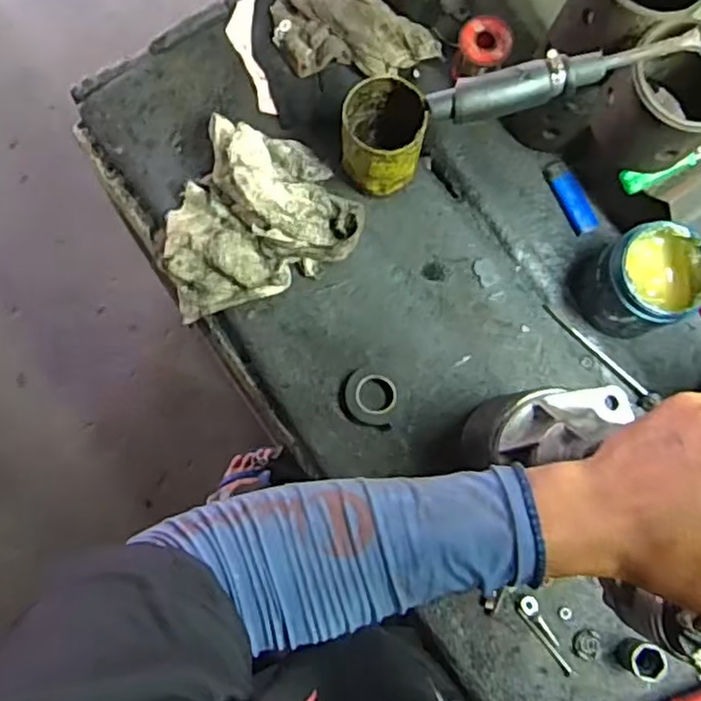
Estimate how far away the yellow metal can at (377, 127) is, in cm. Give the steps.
Endpoints: (384, 75), (384, 196)
Actual size ~ 11.7 cm
Apparent size = 196 - 75 = 121 px
Focal length ~ 680 px
Depth = focal length * actual size / apparent size = 680 * 11.7 / 121 = 65.8 cm
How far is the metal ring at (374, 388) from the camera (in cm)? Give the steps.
Endpoints: (367, 370), (367, 426)
Actual size ~ 5.5 cm
Apparent size = 426 - 370 = 56 px
Depth = focal length * actual size / apparent size = 680 * 5.5 / 56 = 66.8 cm
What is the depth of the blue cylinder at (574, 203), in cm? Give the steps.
Endpoints: (552, 162), (591, 232)
Actual size ~ 8.3 cm
Apparent size = sqrt((591 - 552)**2 + (232 - 162)**2) = 80 px
Depth = focal length * actual size / apparent size = 680 * 8.3 / 80 = 70.6 cm
